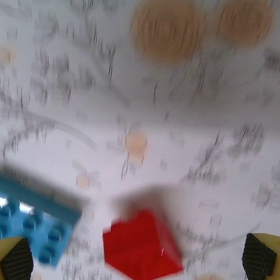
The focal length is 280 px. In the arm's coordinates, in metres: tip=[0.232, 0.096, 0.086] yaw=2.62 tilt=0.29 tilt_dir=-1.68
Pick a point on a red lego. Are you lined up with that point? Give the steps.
Red lego: at (141, 249)
Spot straight below the gripper: (150, 179)
Offset right in the picture ≈ -0.003 m
Offset up in the picture ≈ -0.031 m
Picture right, in the arm's axes = (cos(yaw), sin(yaw)) = (cos(2.62), sin(2.62)) = (-0.867, 0.498)
Picture up, in the arm's axes = (-sin(yaw), cos(yaw)) = (-0.498, -0.867)
Move = offset right * picture right + offset up * picture up = -0.003 * (-0.867, 0.498) + (-0.031) * (-0.498, -0.867) = (0.018, 0.025) m
Target = tip + move = (0.232, 0.096) + (0.018, 0.025) = (0.250, 0.121) m
Length of the move = sqrt(0.018^2 + 0.025^2) = 0.031 m
Lined up (within 0.02 m)? 0.031 >= 0.02, so no
